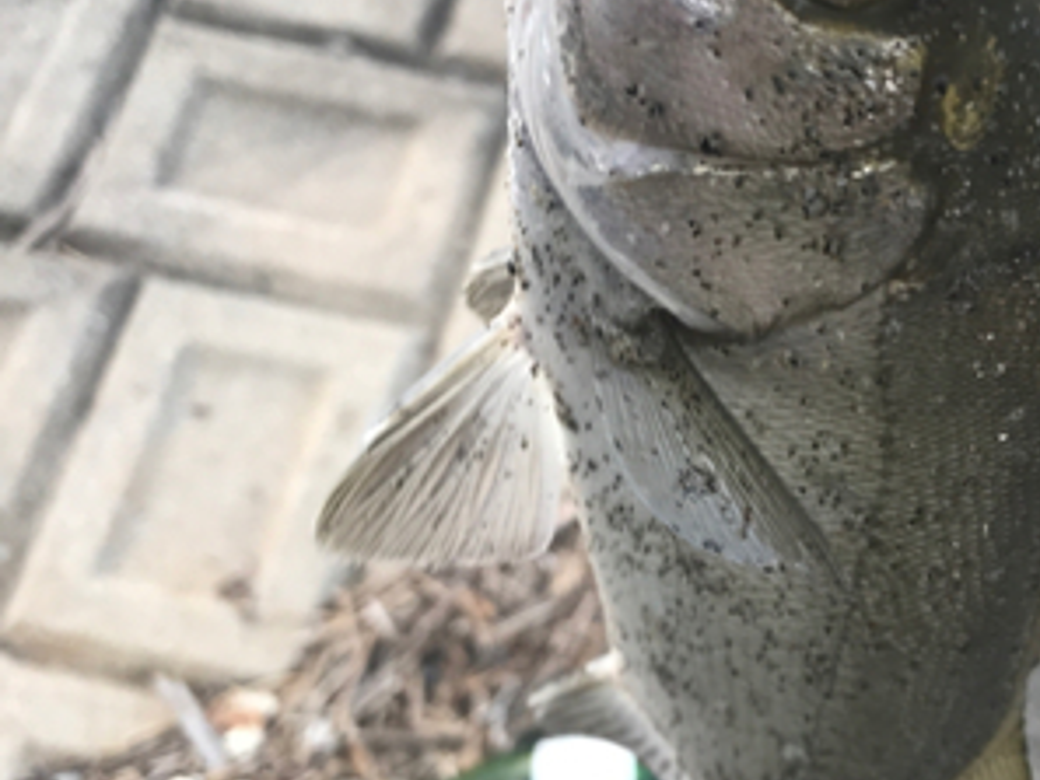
What's the distance to the paving stone near (x=292, y=173) from the camera position in cm? Return JSON.
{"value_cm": 97.6}

The paving stone near (x=292, y=173) is how far from the point at (x=113, y=29) in cm? Return JSON.
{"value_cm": 11.7}

How far away from the viewer does the point at (x=113, y=29) sit in cm? Return JSON.
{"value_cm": 99.8}

From the camera, how far is the point at (x=145, y=208) in cm? Return JSON.
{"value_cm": 95.3}

How far back from the lens is the point at (x=873, y=201) in cm? Return JSON.
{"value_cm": 45.6}

Estimate how far from the lens the point at (x=236, y=477) is. In cm, please. Return JSON.
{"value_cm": 89.5}

Checking: how far is the point at (x=873, y=201) from the point at (x=145, y=208) in cm? Return JSON.
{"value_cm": 57.5}

